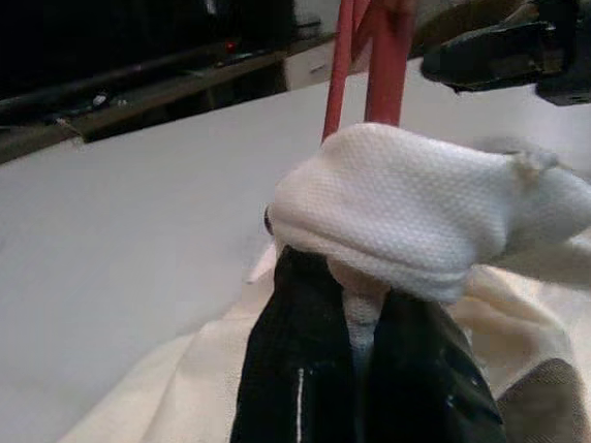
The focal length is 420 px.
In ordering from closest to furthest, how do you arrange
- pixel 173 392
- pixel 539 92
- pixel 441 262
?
pixel 441 262 → pixel 173 392 → pixel 539 92

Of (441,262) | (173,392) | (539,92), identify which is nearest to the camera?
(441,262)

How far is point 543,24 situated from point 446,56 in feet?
0.171

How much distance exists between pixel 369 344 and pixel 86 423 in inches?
6.56

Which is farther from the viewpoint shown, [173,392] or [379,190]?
[173,392]

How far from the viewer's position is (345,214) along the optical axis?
0.061 meters

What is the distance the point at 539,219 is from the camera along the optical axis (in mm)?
59

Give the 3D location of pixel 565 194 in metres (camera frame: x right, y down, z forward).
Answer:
(0.038, -0.004, 0.058)

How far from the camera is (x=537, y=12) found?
0.200 m

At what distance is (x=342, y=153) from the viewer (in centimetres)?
6.3

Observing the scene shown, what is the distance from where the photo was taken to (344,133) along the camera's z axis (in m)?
0.063

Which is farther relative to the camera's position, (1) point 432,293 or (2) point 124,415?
(2) point 124,415

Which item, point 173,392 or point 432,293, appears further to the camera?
point 173,392

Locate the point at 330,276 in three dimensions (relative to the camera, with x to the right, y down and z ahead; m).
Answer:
(0.005, 0.008, 0.065)

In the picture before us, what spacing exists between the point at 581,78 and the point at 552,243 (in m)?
0.184

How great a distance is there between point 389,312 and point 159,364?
167mm

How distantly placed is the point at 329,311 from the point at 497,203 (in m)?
0.028

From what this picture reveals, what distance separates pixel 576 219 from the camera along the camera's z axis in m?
0.059

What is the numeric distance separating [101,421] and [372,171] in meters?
0.174

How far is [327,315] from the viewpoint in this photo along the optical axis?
0.060 m

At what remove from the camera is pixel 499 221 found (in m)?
0.058

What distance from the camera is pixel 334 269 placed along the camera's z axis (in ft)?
0.212

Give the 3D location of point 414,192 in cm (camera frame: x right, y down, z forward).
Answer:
(1.7, -0.4, 5.8)
